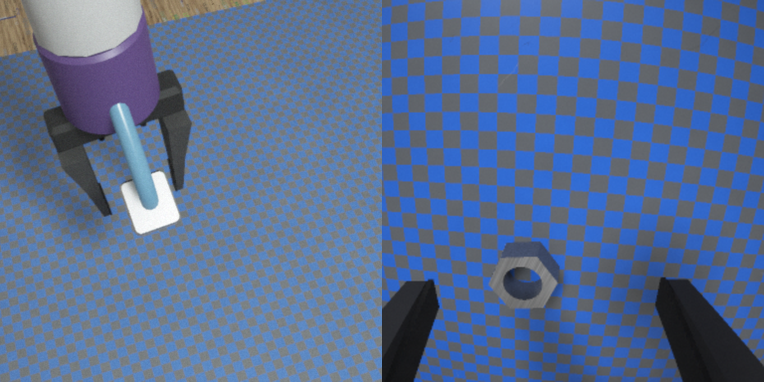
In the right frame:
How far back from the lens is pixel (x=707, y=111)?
17.0 cm.

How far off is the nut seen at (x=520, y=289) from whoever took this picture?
19.6 cm.

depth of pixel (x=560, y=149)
17.8 cm.

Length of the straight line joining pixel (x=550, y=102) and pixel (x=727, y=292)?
15.0 cm.

